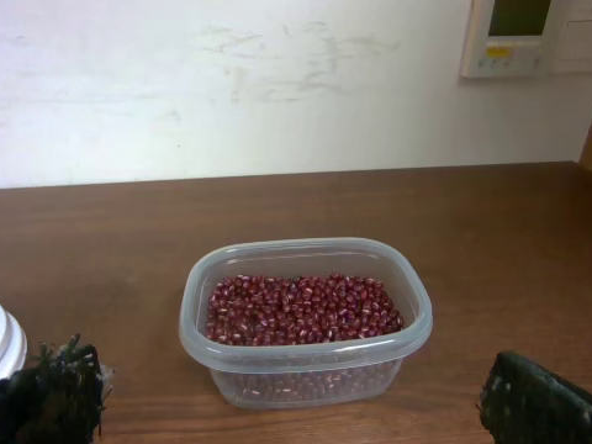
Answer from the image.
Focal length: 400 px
In which direction and by how much should the end effector translate sideways to align with the bowl seen at (275, 376) (inches)? Answer: 0.6 in left
The bowl seen at (275, 376) — how far ahead of the fingertips along the approach axis (inches)? Answer: 4.3 in
To have my jaws aim straight at the bowl seen at (275, 376), which way in my camera view: up or down? Answer: Down
